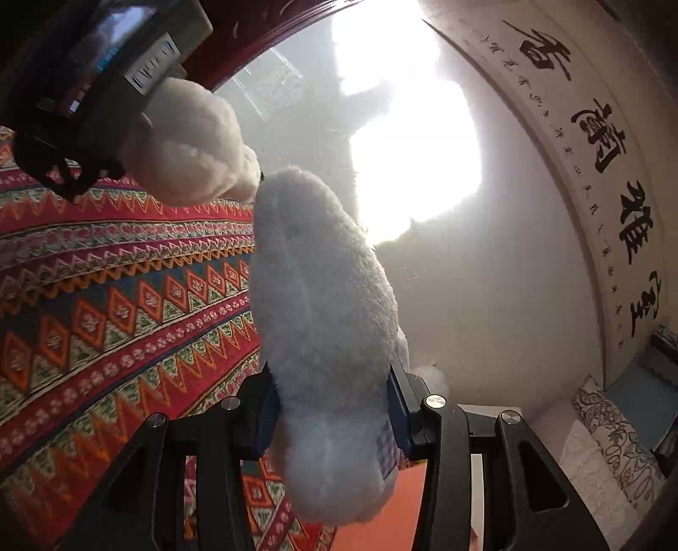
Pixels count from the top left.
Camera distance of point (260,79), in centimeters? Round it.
Approximately 66 cm.
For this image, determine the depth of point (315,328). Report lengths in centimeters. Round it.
The camera is 9 cm from point (315,328).
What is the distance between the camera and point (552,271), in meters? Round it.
I'd estimate 0.60 m.
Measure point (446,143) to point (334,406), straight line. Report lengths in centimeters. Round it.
Looks like 75 cm.
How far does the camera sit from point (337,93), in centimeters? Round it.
About 63 cm from the camera.
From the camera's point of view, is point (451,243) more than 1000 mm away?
No
